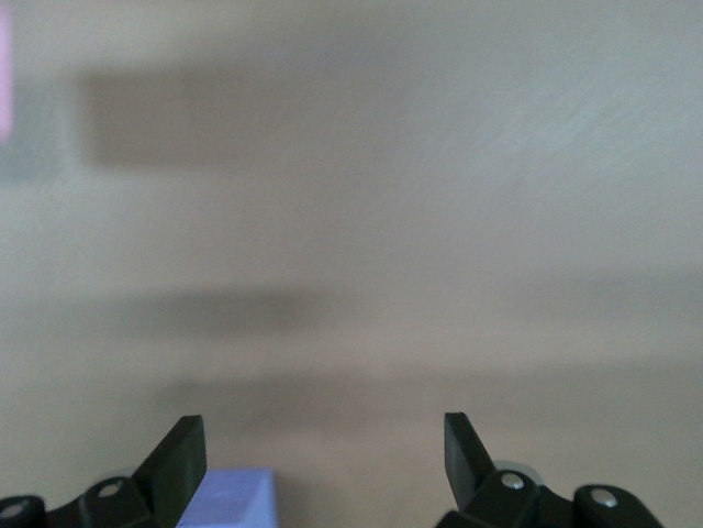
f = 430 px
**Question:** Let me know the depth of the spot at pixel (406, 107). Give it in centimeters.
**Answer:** It's 26.6 cm away.

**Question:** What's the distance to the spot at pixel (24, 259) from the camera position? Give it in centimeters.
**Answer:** Roughly 29.3 cm from the viewpoint.

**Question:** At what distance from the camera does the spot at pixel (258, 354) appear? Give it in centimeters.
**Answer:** Close to 29.0 cm.

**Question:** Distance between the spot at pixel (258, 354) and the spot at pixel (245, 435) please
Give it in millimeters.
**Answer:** 60 mm or so.

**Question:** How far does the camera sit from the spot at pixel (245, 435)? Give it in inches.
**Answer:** Depth: 11.7 in.

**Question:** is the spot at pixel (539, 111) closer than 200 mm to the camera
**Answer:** Nope.

